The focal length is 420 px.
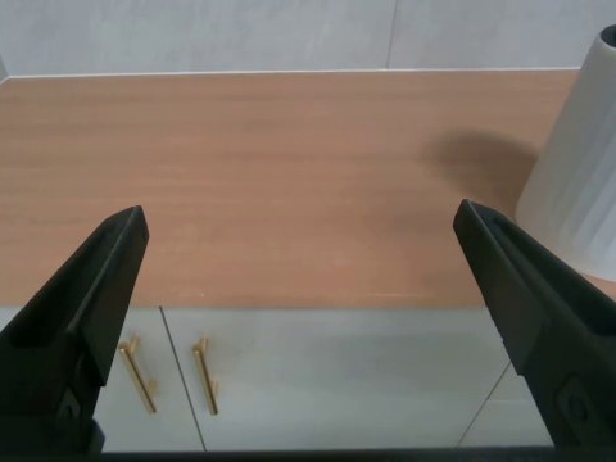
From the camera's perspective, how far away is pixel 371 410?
1.942ft

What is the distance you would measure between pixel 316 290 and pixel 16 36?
80.1cm

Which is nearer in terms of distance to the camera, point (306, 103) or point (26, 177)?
point (26, 177)

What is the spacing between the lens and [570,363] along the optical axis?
83 millimetres

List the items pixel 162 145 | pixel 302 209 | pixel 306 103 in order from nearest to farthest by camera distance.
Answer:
pixel 302 209 < pixel 162 145 < pixel 306 103

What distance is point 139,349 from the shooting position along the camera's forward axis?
44.5 centimetres

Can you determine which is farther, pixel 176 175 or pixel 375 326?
pixel 176 175

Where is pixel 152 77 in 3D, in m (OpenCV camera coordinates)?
(-0.314, -0.308, 0.812)

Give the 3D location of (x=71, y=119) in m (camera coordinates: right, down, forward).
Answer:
(-0.398, -0.187, 0.666)

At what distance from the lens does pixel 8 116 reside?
674 millimetres

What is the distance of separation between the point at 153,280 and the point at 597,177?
1.376ft

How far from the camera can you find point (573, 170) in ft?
1.326

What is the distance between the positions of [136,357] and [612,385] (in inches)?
18.32

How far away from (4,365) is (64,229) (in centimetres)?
44.9

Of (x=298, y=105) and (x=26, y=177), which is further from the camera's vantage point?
(x=298, y=105)

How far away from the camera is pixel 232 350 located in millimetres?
455

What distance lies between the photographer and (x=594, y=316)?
0.288 ft

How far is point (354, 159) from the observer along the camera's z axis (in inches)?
23.17

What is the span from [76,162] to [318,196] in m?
0.349

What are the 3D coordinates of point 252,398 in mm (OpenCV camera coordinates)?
(-75, 222, 547)

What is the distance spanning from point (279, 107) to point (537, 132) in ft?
1.343

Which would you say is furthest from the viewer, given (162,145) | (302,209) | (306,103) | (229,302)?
(306,103)

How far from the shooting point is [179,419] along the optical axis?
0.586 m
